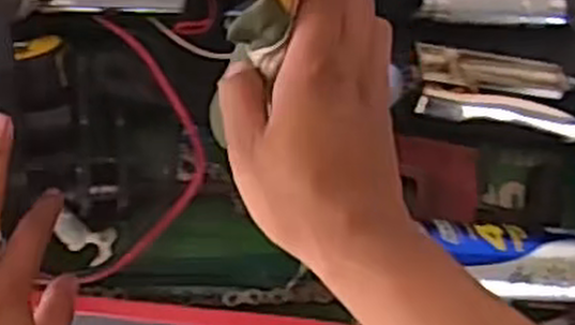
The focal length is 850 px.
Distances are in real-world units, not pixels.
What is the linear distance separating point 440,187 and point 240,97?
232 millimetres

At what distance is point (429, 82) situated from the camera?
1.897 ft

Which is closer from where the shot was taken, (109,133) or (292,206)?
(292,206)

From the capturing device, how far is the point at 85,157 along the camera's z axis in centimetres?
57.8

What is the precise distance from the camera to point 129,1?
23.32 inches

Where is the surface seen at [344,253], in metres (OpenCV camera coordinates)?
(0.025, 0.041, 0.404)

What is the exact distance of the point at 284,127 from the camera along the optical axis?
40.4 centimetres

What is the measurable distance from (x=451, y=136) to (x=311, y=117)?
0.200 m

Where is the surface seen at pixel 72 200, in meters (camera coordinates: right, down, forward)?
(-0.146, 0.026, 0.566)

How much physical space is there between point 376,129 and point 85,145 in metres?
0.233

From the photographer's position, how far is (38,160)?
0.567 m

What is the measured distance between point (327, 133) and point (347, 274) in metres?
0.065

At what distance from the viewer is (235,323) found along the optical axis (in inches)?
23.42

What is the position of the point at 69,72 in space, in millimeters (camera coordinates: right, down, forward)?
(-153, -62, 578)

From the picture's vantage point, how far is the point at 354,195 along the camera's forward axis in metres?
0.403

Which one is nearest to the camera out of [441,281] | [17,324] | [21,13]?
[441,281]

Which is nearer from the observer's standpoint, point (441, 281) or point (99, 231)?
point (441, 281)

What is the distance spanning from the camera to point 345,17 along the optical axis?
0.433 m

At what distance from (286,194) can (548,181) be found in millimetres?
286

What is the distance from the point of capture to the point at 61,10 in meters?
0.588

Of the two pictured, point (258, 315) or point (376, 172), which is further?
point (258, 315)

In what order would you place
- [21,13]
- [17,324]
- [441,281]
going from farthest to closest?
1. [21,13]
2. [17,324]
3. [441,281]

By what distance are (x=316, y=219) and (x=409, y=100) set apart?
0.192m
